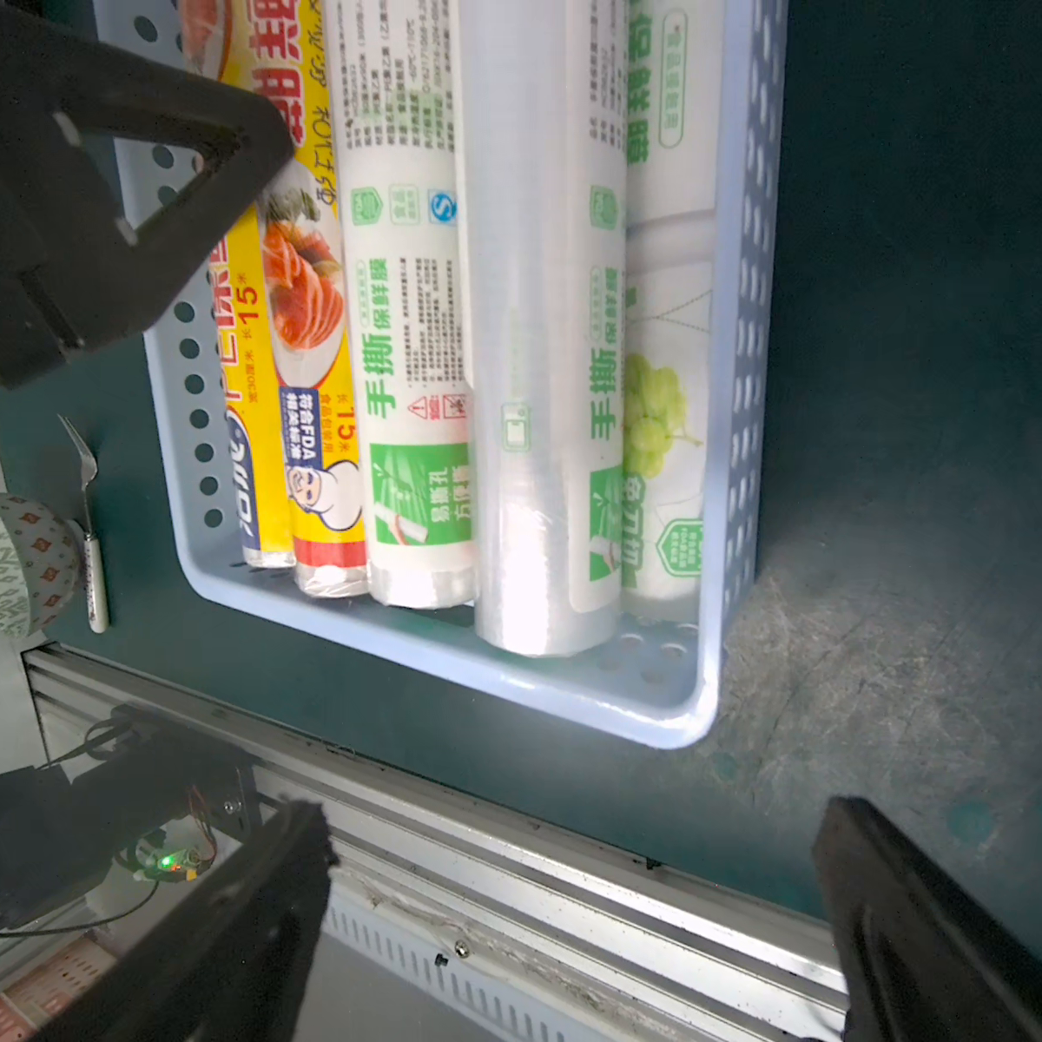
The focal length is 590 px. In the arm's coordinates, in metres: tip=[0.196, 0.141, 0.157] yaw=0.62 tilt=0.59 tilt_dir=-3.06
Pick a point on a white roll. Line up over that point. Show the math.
White roll: pixel (541, 56)
Going straight down, the gripper lands at: (703, 683)
Offset right in the picture ≈ -0.044 m
Offset up in the picture ≈ 0.145 m
Picture right, in the arm's axes = (cos(yaw), sin(yaw)) = (cos(0.62), sin(0.62)) = (0.814, 0.581)
Picture up, in the arm's axes = (-sin(yaw), cos(yaw)) = (-0.581, 0.814)
Move = offset right · picture right + offset up · picture up = -0.044 · (0.814, 0.581) + 0.145 · (-0.581, 0.814) = (-0.120, 0.092) m
Goal = tip + move = (0.196, 0.141) + (-0.120, 0.092) = (0.076, 0.233) m
Distance to move = √((-0.120)² + 0.092²) = 0.151 m
Lined up before the move (within 0.02 m)? 0.151 ≥ 0.02, so no
